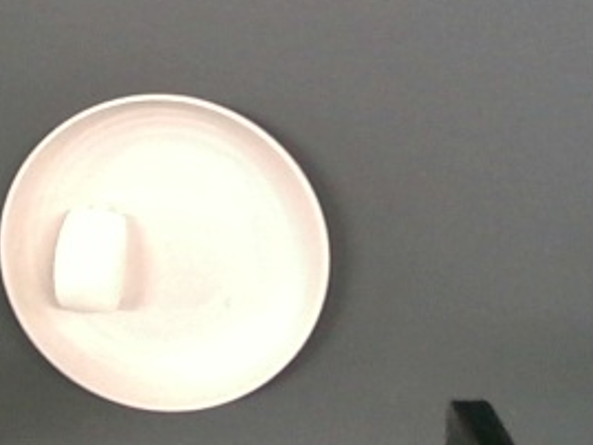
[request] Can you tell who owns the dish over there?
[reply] No, I can't tell who owns it just from looking at it.
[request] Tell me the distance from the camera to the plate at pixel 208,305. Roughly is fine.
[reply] approx. 53 cm
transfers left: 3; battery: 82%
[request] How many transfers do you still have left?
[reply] 3 transfers left.
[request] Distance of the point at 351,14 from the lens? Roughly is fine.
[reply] approx. 49 cm
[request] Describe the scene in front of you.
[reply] I'm looking down at a plain grey surface with a pale round plate on the left. A small white object with rounded edges, a bit like a marshmallow, lies near the plate's left side. A dark tip, probably part of my gripper, pokes in at the bottom right.
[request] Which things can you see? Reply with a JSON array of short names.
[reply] ["round plate", "white marshmallow-like object", "grey surface", "dark gripper tip"]
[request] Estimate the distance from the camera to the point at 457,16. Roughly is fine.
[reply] approx. 49 cm
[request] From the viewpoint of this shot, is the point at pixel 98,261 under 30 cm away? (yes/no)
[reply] no
